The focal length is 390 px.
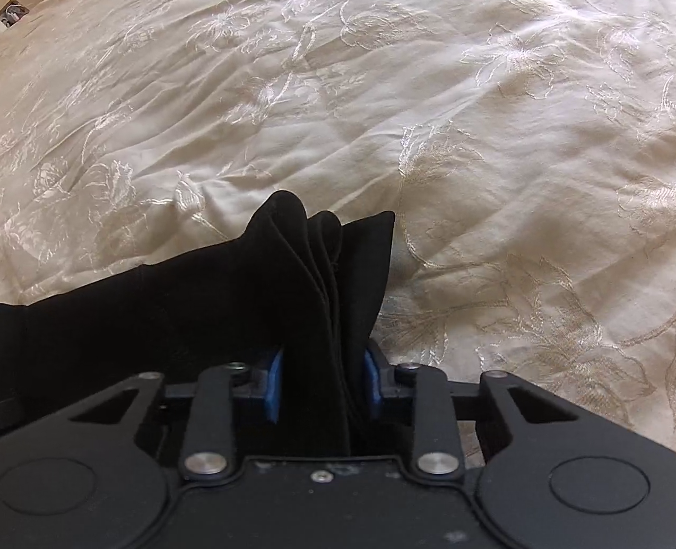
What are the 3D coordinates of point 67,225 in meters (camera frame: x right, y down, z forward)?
(-0.224, -0.038, 0.271)

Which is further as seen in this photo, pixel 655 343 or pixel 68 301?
pixel 68 301

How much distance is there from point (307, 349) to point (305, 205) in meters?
0.099

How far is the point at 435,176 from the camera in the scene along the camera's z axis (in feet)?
0.625

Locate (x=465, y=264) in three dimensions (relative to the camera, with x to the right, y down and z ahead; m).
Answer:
(0.058, -0.004, 0.174)

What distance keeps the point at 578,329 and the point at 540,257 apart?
1.45 inches

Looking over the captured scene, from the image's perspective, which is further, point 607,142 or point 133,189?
point 133,189

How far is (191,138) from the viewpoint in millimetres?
265

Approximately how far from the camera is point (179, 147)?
0.264 metres

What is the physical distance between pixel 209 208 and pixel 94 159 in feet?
0.524

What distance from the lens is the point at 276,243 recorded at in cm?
14.0

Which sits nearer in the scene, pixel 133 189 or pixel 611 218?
pixel 611 218

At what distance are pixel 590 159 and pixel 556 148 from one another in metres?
0.020

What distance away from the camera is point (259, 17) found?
1.009ft

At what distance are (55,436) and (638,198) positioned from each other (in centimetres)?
23.2

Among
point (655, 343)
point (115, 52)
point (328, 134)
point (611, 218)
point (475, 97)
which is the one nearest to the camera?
point (655, 343)

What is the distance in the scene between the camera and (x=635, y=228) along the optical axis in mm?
147

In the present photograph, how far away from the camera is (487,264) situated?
170 mm

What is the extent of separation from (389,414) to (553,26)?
10.97 inches

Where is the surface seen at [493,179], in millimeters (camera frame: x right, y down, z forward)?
(77, -47, 181)

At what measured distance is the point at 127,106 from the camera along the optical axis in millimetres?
307

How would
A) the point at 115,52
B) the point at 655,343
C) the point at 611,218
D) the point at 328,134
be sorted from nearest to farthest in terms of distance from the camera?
1. the point at 655,343
2. the point at 611,218
3. the point at 328,134
4. the point at 115,52

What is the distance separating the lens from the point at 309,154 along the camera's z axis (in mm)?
227
